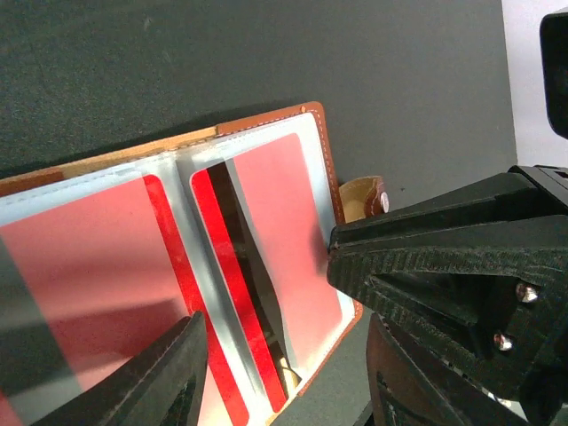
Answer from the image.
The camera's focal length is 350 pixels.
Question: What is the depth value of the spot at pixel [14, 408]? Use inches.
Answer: Around 2.7in.

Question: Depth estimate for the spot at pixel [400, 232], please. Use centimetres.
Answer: Around 13.6cm.

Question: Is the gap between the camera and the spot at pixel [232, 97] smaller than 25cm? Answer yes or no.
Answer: Yes.

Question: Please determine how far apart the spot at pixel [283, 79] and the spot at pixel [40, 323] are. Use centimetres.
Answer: Around 11.3cm.

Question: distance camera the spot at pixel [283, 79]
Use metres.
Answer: Around 0.138m.

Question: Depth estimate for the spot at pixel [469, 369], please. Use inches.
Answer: Around 4.8in.

